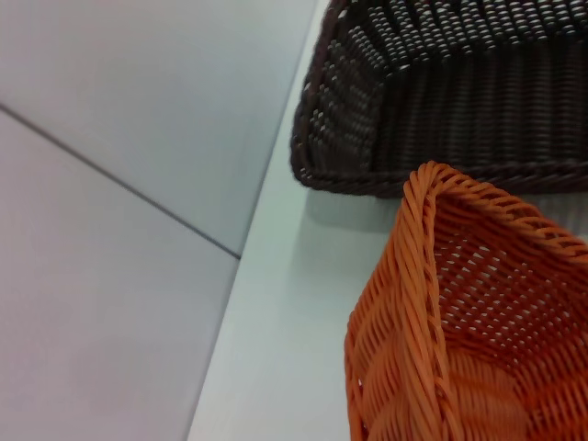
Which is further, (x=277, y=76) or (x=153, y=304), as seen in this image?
(x=277, y=76)

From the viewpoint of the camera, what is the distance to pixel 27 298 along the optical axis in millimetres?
389

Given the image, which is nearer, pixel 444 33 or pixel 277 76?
pixel 444 33

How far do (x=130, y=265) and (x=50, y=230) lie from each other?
0.246 feet

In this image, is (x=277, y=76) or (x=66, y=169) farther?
(x=277, y=76)

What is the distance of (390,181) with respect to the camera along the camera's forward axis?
14.80 inches

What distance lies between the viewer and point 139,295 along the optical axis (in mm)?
466

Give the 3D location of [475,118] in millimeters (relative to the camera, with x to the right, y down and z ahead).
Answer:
(148, -83, 445)

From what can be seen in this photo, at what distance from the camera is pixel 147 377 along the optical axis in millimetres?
477

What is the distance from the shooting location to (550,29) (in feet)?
1.431

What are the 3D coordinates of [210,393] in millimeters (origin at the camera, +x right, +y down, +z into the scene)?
(-71, 158, 521)

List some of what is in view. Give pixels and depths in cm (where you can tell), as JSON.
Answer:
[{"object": "brown basket", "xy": [440, 100], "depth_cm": 47.4}, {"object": "orange basket", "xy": [477, 302]}]

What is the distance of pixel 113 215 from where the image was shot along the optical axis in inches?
17.37

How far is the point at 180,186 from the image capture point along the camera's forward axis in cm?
49.7

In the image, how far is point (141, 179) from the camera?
1.511 feet

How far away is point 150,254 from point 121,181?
0.222ft

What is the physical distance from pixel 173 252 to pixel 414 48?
0.282 meters

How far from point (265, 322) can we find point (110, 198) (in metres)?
0.179
